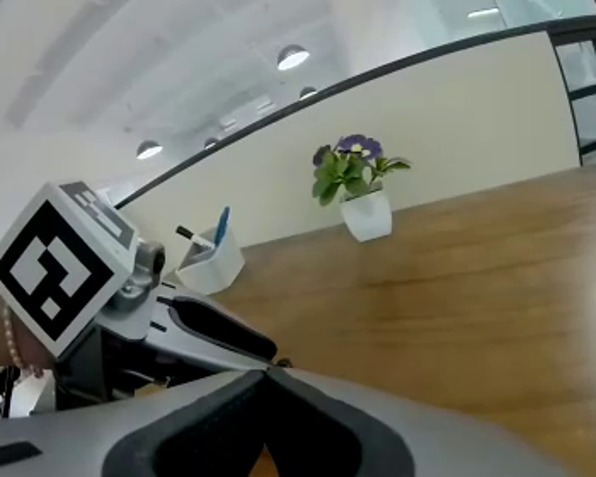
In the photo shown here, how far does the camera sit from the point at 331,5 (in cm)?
361.4

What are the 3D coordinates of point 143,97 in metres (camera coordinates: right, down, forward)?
(-2.839, -2.682, 3.997)

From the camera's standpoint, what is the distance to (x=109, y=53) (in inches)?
106.25

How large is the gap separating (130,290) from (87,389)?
0.06 m

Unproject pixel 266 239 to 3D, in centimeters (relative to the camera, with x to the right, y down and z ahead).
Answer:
(-8.7, 0.2, 71.1)

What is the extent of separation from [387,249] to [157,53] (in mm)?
4768

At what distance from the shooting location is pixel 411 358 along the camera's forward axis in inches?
6.52

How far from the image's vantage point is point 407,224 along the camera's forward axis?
376 millimetres

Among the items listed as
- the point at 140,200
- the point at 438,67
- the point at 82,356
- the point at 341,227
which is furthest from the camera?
the point at 140,200

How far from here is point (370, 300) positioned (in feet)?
0.81

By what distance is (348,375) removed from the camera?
0.17 m

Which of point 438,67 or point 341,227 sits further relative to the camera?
point 438,67

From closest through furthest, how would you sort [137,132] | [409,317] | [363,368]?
1. [363,368]
2. [409,317]
3. [137,132]

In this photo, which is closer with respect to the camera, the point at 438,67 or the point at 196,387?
the point at 196,387

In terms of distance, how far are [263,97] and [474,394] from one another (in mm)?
6592

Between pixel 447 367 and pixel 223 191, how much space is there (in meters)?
0.66

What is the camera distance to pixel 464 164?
1.950 ft

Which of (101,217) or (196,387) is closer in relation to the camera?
(196,387)

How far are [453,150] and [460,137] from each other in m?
0.04

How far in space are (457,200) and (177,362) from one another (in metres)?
0.43

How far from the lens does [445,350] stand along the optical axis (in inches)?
6.29

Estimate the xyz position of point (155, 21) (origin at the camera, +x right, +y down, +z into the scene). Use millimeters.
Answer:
(-1899, -3072, 2644)

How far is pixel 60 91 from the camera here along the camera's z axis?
2680mm
